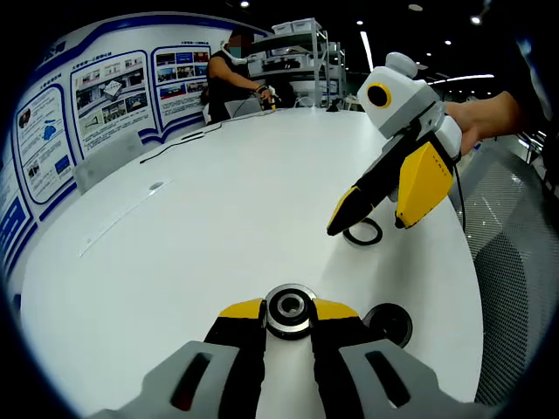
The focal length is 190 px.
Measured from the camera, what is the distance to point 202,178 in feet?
1.16

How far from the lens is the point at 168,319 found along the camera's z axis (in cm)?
12.4

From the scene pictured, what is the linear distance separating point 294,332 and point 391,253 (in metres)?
0.13

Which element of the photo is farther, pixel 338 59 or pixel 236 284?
pixel 338 59

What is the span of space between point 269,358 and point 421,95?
0.24 metres

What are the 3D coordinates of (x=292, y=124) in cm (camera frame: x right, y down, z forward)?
(3.3, -40.2, 75.9)

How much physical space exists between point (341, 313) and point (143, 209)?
0.36 m

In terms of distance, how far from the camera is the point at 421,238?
181 mm

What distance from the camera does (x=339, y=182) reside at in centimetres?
29.9

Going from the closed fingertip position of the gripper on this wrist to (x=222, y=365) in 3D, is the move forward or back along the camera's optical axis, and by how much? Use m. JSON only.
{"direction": "back", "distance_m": 0.068}

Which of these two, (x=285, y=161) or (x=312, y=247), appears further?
(x=285, y=161)

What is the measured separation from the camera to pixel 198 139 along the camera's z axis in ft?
2.38

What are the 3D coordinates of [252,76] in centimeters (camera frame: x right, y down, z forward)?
(-43.9, -190.0, 200.8)

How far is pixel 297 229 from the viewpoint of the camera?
215 mm

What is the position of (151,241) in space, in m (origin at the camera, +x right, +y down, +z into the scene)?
(-0.186, 0.038, 0.209)

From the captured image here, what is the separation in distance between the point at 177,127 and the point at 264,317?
2.51 metres

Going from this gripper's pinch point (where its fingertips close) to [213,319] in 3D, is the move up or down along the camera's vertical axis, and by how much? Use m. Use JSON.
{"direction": "down", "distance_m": 0.030}

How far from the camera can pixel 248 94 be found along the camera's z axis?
4.374 feet

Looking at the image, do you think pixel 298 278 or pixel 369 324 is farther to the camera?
pixel 298 278

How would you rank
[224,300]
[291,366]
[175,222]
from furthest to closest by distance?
[175,222] → [224,300] → [291,366]

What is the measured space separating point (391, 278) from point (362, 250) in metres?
0.05

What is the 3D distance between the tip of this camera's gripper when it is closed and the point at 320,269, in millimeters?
60

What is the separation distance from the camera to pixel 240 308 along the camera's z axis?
3.73 inches

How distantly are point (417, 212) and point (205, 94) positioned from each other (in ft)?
9.32

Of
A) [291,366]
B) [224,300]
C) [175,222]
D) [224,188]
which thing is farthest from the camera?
[224,188]

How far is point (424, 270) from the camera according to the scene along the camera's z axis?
14.7 centimetres

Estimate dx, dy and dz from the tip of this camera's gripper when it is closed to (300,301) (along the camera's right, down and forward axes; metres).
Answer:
(0.007, 0.004, 0.006)
